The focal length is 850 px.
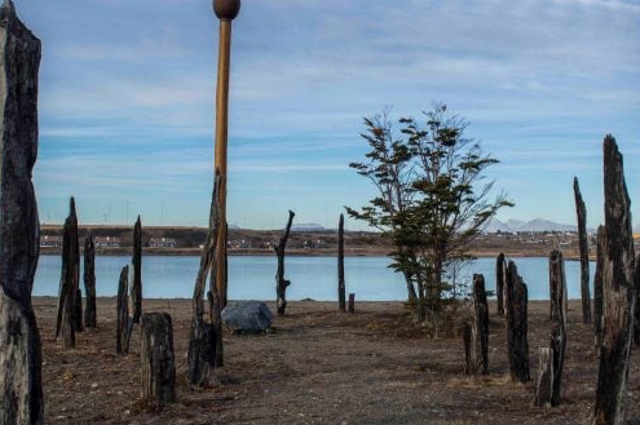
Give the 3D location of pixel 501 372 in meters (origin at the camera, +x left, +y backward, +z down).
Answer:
(-2.75, -12.92, 2.44)

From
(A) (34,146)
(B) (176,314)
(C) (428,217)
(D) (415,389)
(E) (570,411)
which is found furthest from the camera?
(B) (176,314)

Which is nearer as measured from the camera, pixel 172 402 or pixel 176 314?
pixel 172 402

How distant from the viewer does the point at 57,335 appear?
16247 millimetres

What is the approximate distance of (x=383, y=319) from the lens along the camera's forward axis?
21.4 metres

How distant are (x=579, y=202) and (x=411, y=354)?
23.6 feet

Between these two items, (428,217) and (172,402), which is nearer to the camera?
(172,402)

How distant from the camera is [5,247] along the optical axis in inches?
257

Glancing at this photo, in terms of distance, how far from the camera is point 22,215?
6.62 metres

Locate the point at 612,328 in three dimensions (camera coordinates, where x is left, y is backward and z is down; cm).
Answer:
(-279, -808, 111)

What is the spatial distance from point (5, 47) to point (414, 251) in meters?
14.2

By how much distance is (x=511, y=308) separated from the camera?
11.5 metres

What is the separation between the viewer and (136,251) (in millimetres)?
17370

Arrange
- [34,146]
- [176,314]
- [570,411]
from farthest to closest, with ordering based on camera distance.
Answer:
[176,314] > [570,411] > [34,146]

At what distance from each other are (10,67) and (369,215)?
48.3 feet

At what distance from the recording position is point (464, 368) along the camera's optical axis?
13.0 meters

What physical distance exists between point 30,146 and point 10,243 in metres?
0.78

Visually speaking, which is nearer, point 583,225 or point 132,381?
point 132,381

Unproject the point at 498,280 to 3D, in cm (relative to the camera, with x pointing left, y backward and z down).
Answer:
(-285, -1355, 109)

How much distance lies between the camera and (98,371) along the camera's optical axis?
1271cm

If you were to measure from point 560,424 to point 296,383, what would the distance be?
4172 millimetres

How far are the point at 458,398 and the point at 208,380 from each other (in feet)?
11.3

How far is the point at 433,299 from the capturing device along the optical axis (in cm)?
1885
